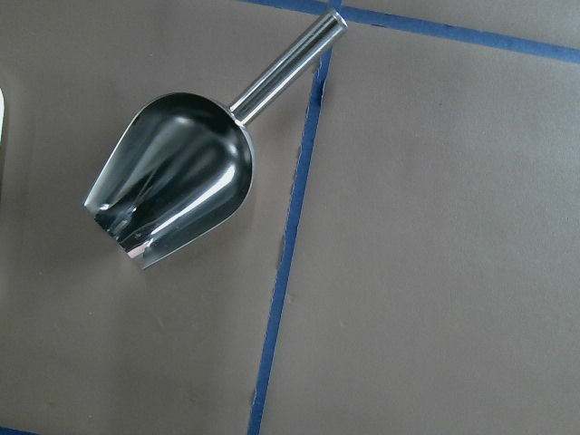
camera-to-point at (212,324) distance - 35.3 cm
3D distance between the point at (89,387) and the point at (551,395) - 39.4 cm
the point at (212,324) / the point at (479,367) distance - 22.6 cm
viewer distance to the point at (551,395) - 35.0 cm
depth at the point at (31,279) - 35.3 cm
distance from camera to the point at (546,372) - 34.8 cm
